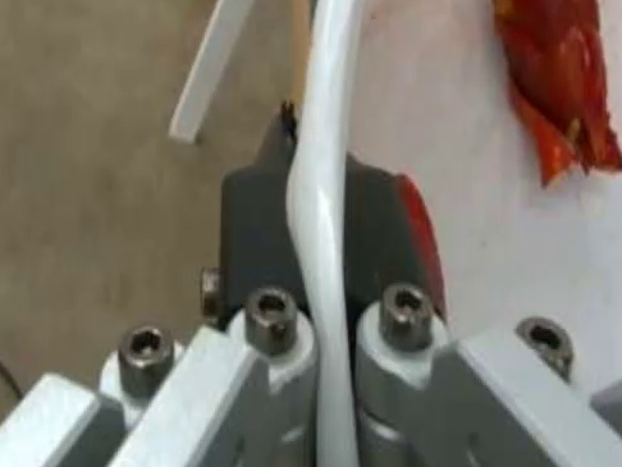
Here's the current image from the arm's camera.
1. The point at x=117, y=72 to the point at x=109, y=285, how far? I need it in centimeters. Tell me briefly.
The point at x=109, y=285 lies at a distance from the point at x=117, y=72 of about 36.6 centimeters.
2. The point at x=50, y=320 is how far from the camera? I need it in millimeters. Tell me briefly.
Along the camera's viewing axis, the point at x=50, y=320 is 985 millimeters out.
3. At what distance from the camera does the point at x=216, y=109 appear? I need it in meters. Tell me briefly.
From where the picture was taken, the point at x=216, y=109 is about 1.276 meters away.
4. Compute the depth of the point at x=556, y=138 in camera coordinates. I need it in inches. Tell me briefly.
From the viewpoint of this photo, the point at x=556, y=138 is 7.6 inches away.
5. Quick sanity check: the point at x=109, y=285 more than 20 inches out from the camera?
yes
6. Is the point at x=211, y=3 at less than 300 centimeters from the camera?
yes
